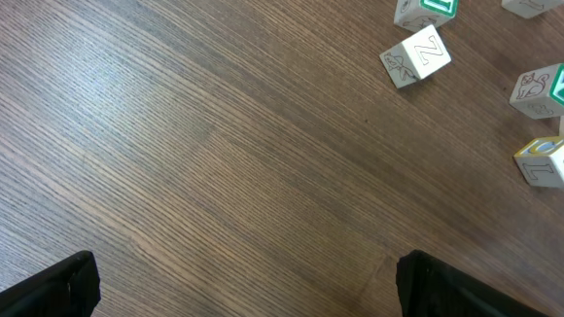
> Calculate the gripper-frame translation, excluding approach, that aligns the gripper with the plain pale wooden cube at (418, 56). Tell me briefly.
Correction is 11.8 cm to the right and 3.7 cm up.
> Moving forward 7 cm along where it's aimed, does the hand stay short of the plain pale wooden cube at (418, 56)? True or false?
true
